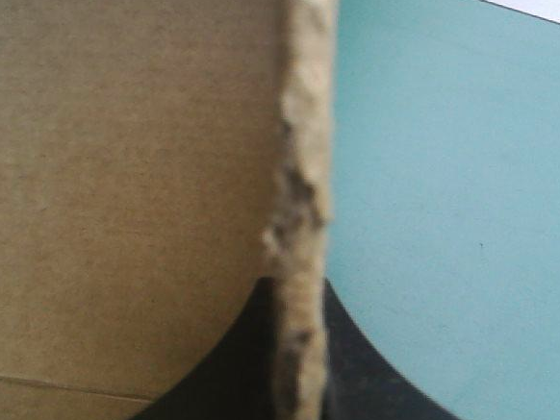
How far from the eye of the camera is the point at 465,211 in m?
0.362

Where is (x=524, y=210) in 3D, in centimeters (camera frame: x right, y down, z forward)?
(18.5, 0.1, 35.9)

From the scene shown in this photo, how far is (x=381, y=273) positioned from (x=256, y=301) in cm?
26.4

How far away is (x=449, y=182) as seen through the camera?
36.9 cm

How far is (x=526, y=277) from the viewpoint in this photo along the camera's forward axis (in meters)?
0.345

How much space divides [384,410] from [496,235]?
32.3 centimetres

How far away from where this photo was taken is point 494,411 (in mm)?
323

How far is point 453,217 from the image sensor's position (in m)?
0.362

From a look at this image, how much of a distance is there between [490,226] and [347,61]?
0.589 ft

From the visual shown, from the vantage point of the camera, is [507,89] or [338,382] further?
[507,89]

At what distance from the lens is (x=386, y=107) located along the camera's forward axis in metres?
0.392

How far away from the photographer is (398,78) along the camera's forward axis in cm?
39.8

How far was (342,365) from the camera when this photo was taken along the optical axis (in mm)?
81

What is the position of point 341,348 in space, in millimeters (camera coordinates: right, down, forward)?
(11, 25, 86)

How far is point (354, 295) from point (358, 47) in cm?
21.3

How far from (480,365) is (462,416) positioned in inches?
1.40

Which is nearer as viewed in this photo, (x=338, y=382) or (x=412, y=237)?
(x=338, y=382)

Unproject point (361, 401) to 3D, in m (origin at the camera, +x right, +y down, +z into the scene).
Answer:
(0.012, 0.027, 0.070)

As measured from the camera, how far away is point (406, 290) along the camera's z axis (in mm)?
350

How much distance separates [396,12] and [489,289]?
0.248 metres
